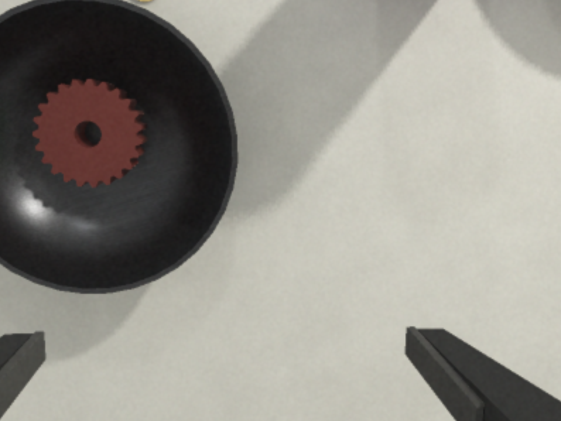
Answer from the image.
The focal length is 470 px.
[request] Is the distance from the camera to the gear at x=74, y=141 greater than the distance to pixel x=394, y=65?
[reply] no
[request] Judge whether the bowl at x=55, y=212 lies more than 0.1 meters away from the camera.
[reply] yes
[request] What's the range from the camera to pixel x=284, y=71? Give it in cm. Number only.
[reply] 28.6
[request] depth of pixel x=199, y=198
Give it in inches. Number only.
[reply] 10.8
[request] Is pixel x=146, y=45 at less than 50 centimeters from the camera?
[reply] yes
